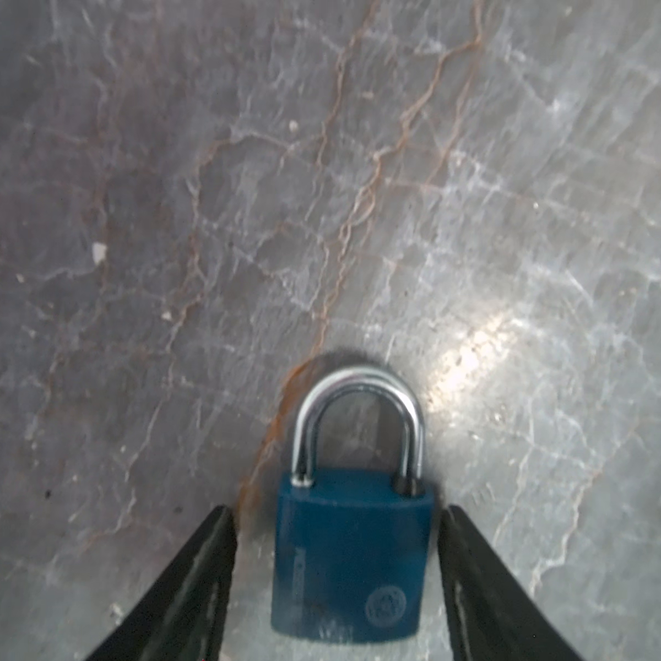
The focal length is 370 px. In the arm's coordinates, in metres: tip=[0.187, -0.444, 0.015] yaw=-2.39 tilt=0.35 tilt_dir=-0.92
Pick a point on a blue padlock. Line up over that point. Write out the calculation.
Blue padlock: pixel (351, 557)
Spot straight below the gripper: (331, 532)
Error right in the image ~ 0.004 m
Error up in the image ~ 0.000 m
Image right, in the arm's axes = (cos(yaw), sin(yaw)) = (cos(-2.39), sin(-2.39)) = (-0.731, -0.683)
Image up, in the arm's axes = (-sin(yaw), cos(yaw)) = (0.683, -0.731)
Move = error right * image right + error up * image up = 0.004 * (-0.731, -0.683) + 0.000 * (0.683, -0.731) = (-0.003, -0.003) m
Target = tip + move = (0.187, -0.444) + (-0.003, -0.003) = (0.184, -0.447) m
Length of the move = sqrt((-0.003)**2 + (-0.003)**2) = 0.004 m
Already lined up (within 0.02 m)? 0.004 < 0.02, so yes
